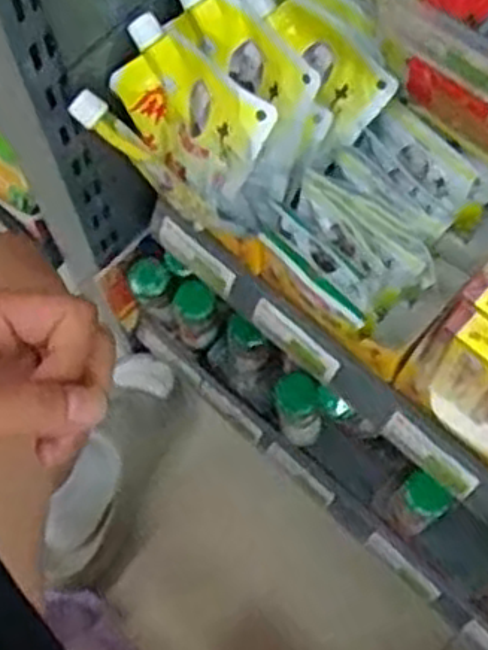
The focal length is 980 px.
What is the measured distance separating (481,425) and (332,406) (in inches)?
6.71

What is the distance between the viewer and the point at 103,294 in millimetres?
985

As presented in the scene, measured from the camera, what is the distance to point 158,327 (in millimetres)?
1052

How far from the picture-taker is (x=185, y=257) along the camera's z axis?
870 mm

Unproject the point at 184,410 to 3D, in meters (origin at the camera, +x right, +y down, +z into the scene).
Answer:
(-0.072, 0.101, 1.173)

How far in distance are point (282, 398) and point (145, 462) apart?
1.080 ft

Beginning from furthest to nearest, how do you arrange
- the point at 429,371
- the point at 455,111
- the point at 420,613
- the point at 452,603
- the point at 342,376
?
the point at 420,613, the point at 452,603, the point at 342,376, the point at 429,371, the point at 455,111

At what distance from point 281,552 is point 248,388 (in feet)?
0.78

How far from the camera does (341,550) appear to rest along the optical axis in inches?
45.90

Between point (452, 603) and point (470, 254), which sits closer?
point (470, 254)

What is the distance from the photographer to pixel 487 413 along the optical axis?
29.74 inches

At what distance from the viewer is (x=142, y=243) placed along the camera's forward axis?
36.57 inches

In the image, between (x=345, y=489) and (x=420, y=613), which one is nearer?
(x=345, y=489)

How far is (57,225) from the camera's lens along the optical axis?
1.04 meters

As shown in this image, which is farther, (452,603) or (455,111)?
(452,603)

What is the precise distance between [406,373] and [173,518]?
516mm

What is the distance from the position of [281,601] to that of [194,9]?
745mm

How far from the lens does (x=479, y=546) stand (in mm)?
954

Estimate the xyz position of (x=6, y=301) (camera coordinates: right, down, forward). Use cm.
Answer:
(-9.3, -0.9, 38.0)

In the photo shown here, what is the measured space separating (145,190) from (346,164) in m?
0.21

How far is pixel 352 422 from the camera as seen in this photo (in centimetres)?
92.5

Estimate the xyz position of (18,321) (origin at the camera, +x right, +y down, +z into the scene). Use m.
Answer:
(-0.088, -0.002, 0.379)

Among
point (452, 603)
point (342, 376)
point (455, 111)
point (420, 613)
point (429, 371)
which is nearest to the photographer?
point (455, 111)
